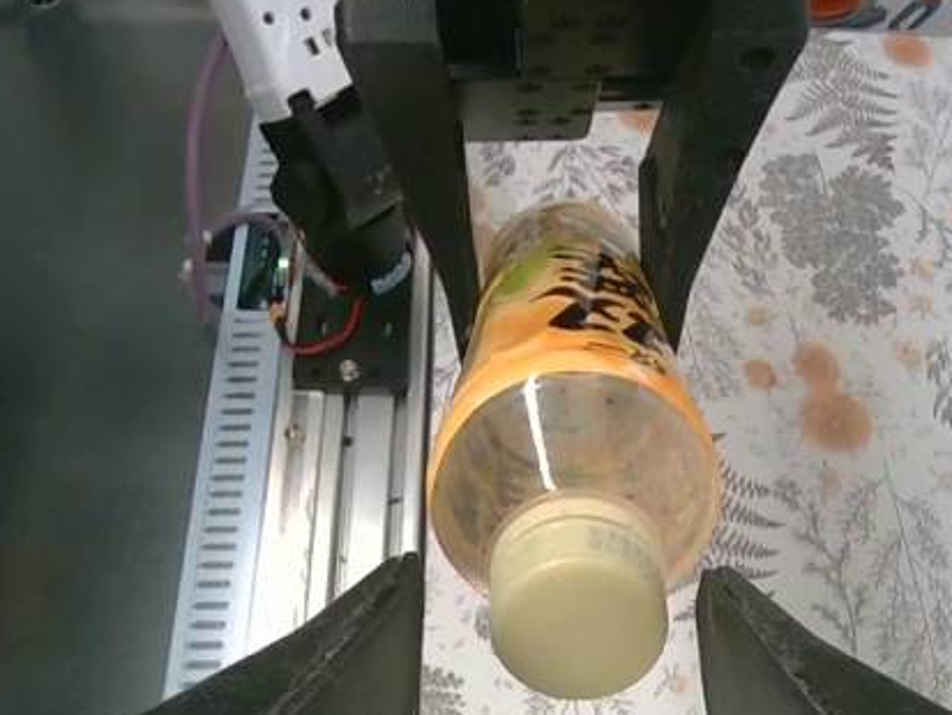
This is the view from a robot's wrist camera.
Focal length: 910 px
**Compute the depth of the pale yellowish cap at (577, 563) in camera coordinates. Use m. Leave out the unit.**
0.142

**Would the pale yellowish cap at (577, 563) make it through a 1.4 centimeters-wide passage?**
no

